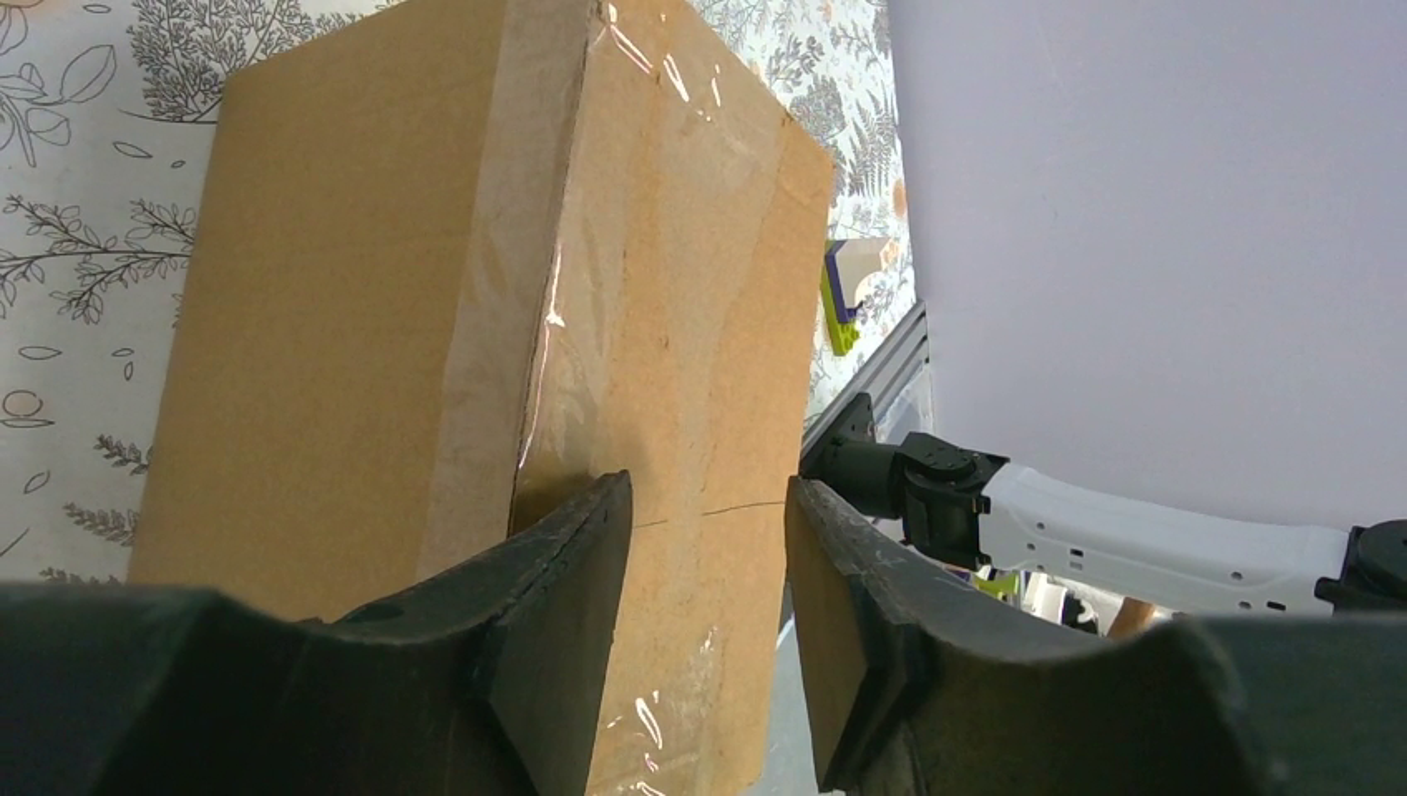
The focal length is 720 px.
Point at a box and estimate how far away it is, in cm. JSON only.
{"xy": [500, 315], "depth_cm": 13.4}
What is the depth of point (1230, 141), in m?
0.624
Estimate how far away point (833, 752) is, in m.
0.087
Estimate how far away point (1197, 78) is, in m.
0.615
